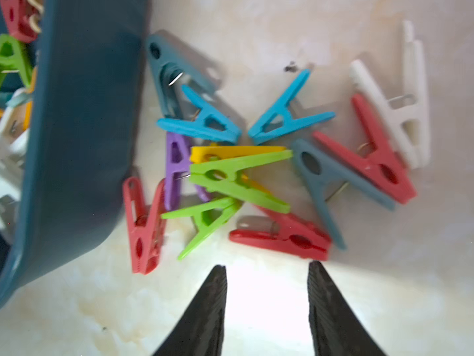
If a waterline drawn on the image rose steadily from its bottom edge, which of the red peg near (x=17, y=11) or the blue clothespin near (x=291, y=124) would it reach first?
=> The blue clothespin.
Which of the blue clothespin near (x=291, y=124) or the red peg near (x=17, y=11) would come nearer the other if slid rightward in the camera's view?
=> The red peg.
Loading items starting from the right side of the image, is the red peg near (x=17, y=11) loaded before or after the blue clothespin near (x=291, y=124)?
=> After.
